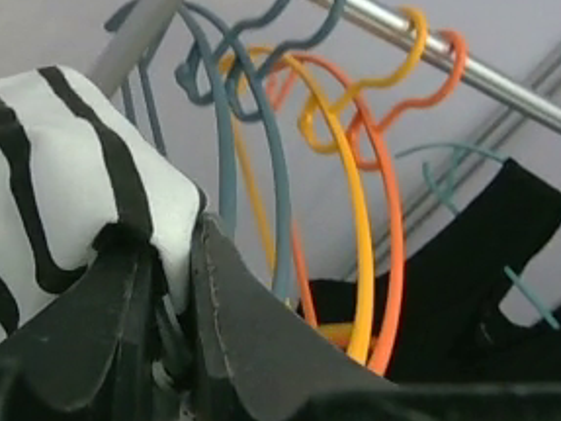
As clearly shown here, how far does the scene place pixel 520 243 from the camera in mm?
801

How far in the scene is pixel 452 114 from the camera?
3.336 ft

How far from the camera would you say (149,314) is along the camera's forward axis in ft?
0.302

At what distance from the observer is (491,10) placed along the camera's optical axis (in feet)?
3.105

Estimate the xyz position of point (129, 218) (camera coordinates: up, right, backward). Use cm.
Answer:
(-0.1, -2.4, -12.0)

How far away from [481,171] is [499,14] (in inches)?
8.25

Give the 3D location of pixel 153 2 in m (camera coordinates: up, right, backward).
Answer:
(0.115, -0.070, -0.410)

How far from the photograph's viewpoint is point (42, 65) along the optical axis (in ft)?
2.402

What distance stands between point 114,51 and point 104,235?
0.321m

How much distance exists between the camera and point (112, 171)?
12.6cm

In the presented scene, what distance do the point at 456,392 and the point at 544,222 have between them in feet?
2.587

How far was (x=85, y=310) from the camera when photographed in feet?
0.300

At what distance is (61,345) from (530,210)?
75.7 centimetres

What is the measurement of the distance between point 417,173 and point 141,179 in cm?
96.9

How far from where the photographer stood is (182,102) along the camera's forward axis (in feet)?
2.777

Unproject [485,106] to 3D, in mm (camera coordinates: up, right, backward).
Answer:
(137, 263, -1032)

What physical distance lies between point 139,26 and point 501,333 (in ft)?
1.774

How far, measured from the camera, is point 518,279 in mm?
809
